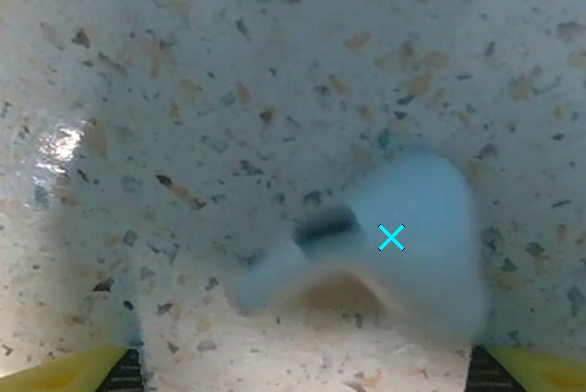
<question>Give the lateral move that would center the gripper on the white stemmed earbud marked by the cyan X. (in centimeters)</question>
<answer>Right: 1.0 centimeters.</answer>
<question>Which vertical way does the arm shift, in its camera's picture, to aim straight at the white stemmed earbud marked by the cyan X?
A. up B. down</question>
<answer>A.</answer>
